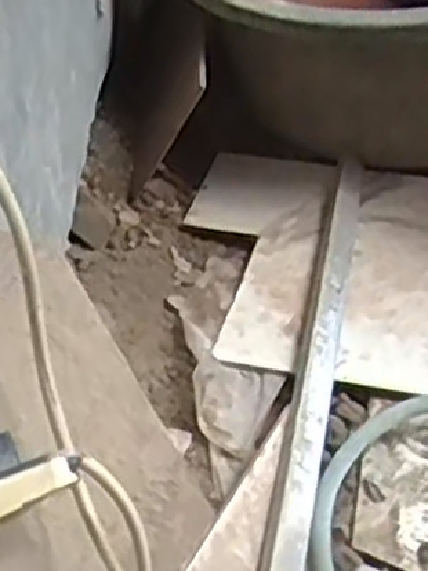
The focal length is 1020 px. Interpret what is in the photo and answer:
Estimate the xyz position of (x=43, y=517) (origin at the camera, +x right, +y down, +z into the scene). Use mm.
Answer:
(-91, 125, 545)

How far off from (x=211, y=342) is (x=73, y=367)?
0.31 m

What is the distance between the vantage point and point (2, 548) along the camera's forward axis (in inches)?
20.17

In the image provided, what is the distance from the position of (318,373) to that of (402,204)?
10.05 inches

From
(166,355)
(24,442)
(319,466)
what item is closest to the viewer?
(24,442)

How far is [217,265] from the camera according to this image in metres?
0.96

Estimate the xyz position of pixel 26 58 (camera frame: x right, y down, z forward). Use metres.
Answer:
(-0.124, -0.151, 0.685)

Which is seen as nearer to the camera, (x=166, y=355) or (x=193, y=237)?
(x=166, y=355)

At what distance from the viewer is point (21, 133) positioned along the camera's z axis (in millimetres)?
675

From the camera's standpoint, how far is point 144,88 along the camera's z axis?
3.693 ft

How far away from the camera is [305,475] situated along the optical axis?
741 millimetres

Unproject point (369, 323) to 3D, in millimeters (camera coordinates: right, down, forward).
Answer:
(135, 33, 878)

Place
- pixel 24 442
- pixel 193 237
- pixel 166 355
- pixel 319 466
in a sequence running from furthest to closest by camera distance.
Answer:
pixel 193 237, pixel 166 355, pixel 319 466, pixel 24 442

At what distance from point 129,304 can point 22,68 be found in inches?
11.20

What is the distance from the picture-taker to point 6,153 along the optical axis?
0.64 meters

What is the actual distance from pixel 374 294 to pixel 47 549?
45.1 cm

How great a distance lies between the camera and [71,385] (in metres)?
0.57

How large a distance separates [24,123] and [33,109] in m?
0.03

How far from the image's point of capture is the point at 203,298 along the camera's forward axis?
92.0cm

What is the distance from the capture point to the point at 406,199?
1.00 meters

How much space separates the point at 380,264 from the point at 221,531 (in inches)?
13.39

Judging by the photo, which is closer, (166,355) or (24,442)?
(24,442)
